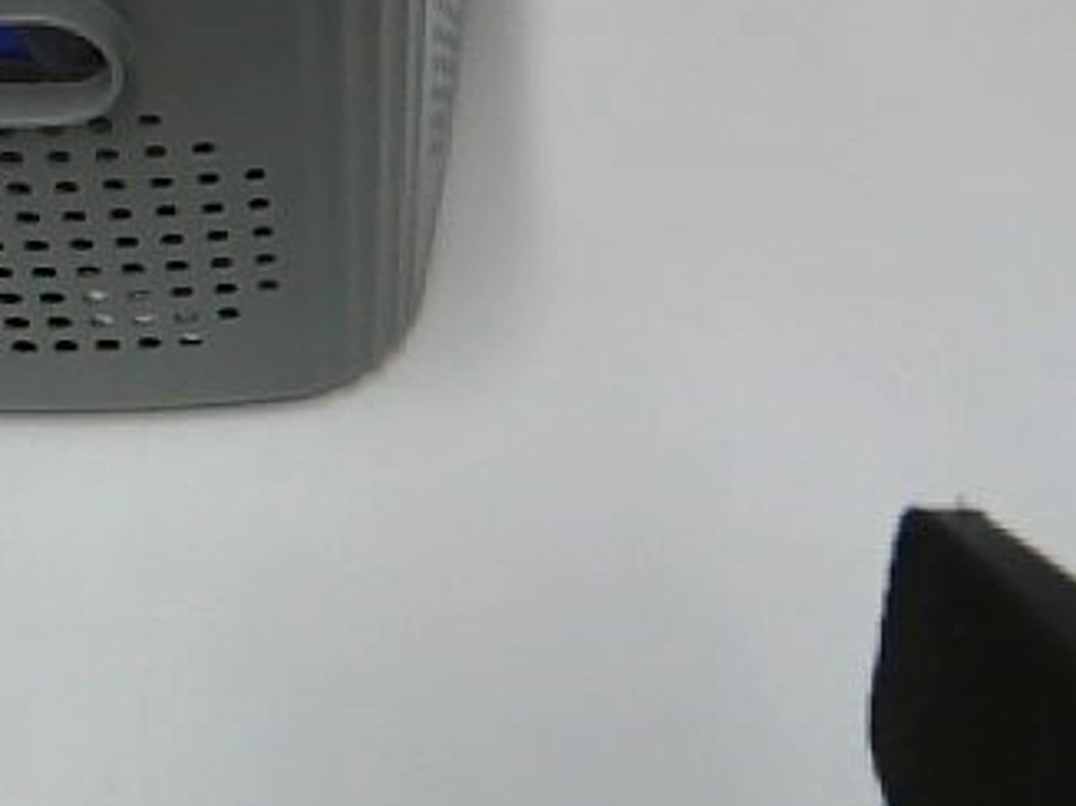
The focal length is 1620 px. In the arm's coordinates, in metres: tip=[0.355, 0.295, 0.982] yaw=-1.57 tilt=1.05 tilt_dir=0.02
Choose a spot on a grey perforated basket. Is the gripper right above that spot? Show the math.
Grey perforated basket: pixel (4, 209)
Going straight down, the gripper lands: below the image
Offset right in the image ≈ -0.087 m
Offset up in the image ≈ 0.175 m
Image right, in the arm's axes = (cos(yaw), sin(yaw)) = (cos(-1.57), sin(-1.57)) = (0.001, -1.000)
Image up, in the arm's axes = (-sin(yaw), cos(yaw)) = (1.000, 0.001)
Move = offset right × image right + offset up × image up = -0.087 × (0.001, -1.000) + 0.175 × (1.000, 0.001) = (0.175, 0.087) m
New position = tip + move = (0.355, 0.295) + (0.175, 0.087) = (0.530, 0.382) m
Distance to move = √(0.175² + 0.087²) = 0.195 m
Lined up (within 0.02 m)? 0.195 ≥ 0.02, so no
